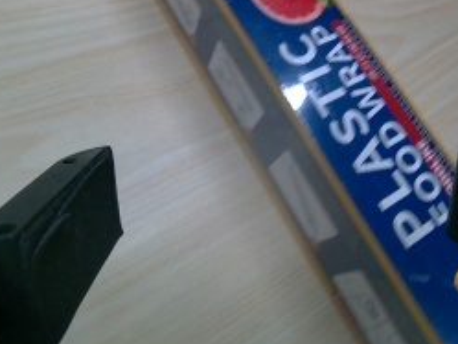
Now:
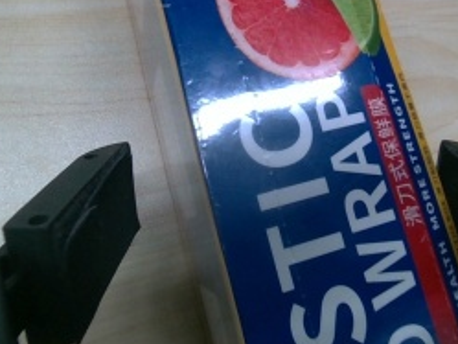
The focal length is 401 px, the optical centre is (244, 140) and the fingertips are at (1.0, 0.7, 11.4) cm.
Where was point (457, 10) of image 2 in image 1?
out of view
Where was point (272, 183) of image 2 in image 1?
[300, 72]
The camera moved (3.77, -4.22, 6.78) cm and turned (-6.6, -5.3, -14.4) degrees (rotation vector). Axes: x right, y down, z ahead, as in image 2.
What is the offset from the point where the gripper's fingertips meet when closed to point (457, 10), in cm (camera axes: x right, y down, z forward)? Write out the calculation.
Same point in image 1: out of view, so can't triangulate
Depth by eye ≈ 17.2 cm
Right of the camera = (x - centre x) * depth / focal length = (457 - 244) * 17.2 / 401 = 9.1 cm
Down from the camera = (y - centre y) * depth / focal length = (10 - 140) * 17.2 / 401 = -5.6 cm
Offset = (right, down, depth) - fingertips = (9.1, -5.6, 17.2) - (1.0, 0.7, 11.4) = (8.1, -6.3, 5.8) cm
Between the fingers? no
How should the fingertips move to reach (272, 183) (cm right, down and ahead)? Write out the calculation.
Same point in image 1: (300, 72)
Lens distortion: small
With the camera's turn undone = (300, 72) rotated by (6.6, 5.3, 14.4) degrees = (362, 44)
Parallax in y = 44 - 183 = -139 px
Pixels from centre = 44 - 140 = -96 px
Depth = (focal length * move down - pixels from centre * move ahead) / parallax = (401 * (-4.22) - (-96) * 6.78) / (-139) = (-1692.22 - (-650.88)) / (-139) = -1041.34 / (-139) = 7.5 cm
Right of the camera = (x - centre x) * depth / focal length = (272 - 244) * 7.5 / 401 = 0.5 cm
Down from the camera = (y - centre y) * depth / focal length = (183 - 140) * 7.5 / 401 = 0.8 cm
Offset = (right, down, depth) - fingertips = (0.5, 0.8, 7.5) - (1.0, 0.7, 11.4) = (-0.5, 0.1, -3.9) cm
Between the fingers? maybe
